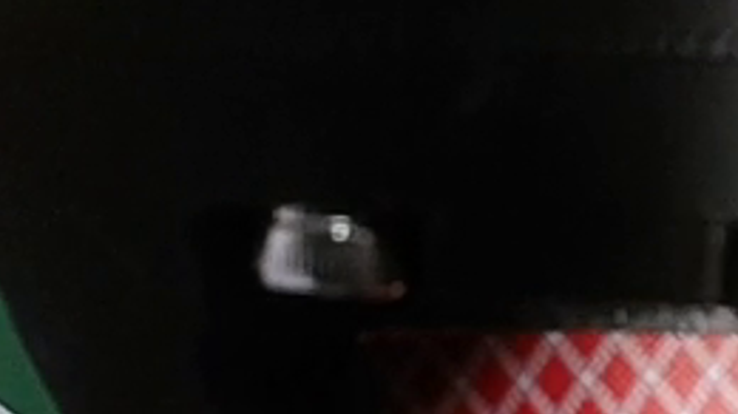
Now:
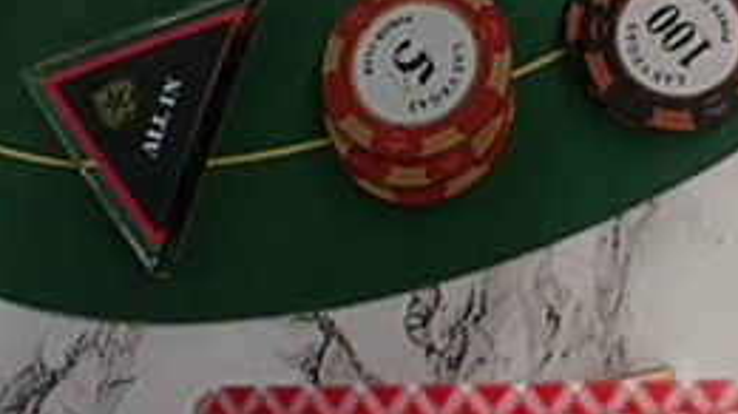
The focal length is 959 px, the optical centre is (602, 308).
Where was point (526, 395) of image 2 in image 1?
moved
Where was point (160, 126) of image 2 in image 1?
hidden
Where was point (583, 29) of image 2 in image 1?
hidden
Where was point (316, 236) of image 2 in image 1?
hidden
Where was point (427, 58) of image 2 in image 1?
hidden
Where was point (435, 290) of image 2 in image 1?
out of view
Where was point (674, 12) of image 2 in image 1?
hidden
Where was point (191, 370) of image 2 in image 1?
out of view
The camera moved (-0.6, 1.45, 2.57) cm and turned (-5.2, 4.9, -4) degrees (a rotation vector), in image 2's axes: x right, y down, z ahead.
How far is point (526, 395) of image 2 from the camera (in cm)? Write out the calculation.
Same point in image 1: it moved, so can't triangulate
Depth by eye ~ 6.5 cm
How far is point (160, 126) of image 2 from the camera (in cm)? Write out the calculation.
Same point in image 1: hidden, so can't triangulate
Depth by eye ~ 20.4 cm
